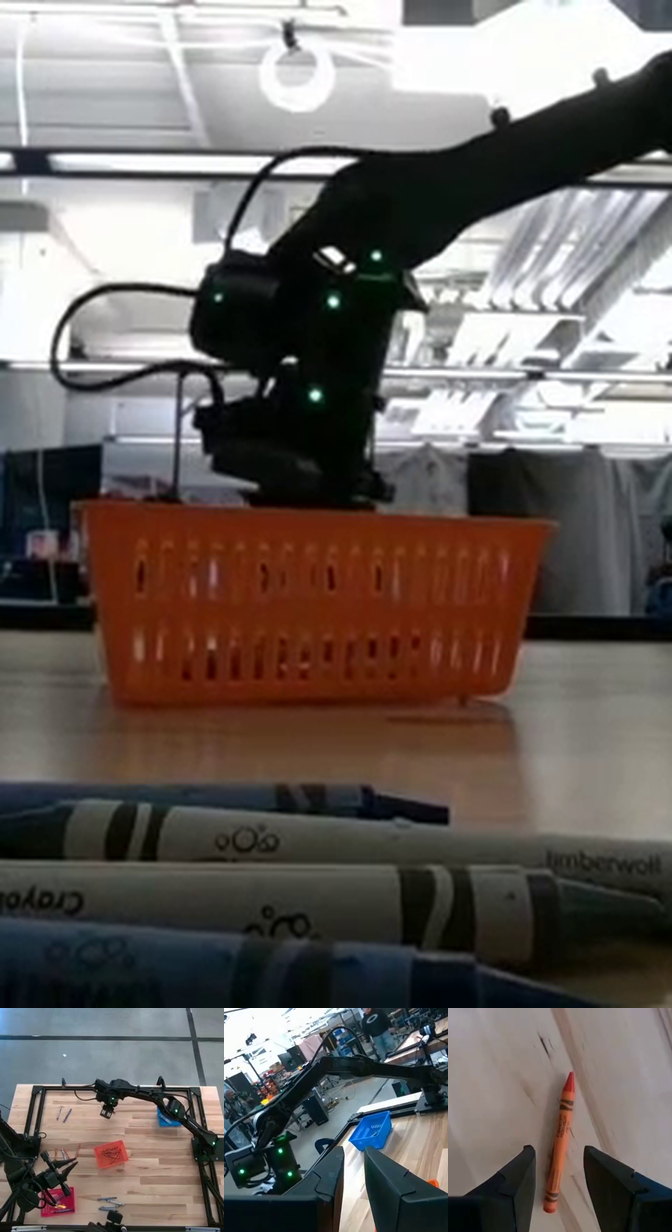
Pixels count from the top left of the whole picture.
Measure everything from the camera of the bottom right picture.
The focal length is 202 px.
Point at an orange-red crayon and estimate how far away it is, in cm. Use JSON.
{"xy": [560, 1126], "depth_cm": 12.6}
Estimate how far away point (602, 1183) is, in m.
0.081
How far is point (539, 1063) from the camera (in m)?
0.127
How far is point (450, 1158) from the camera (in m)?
0.131
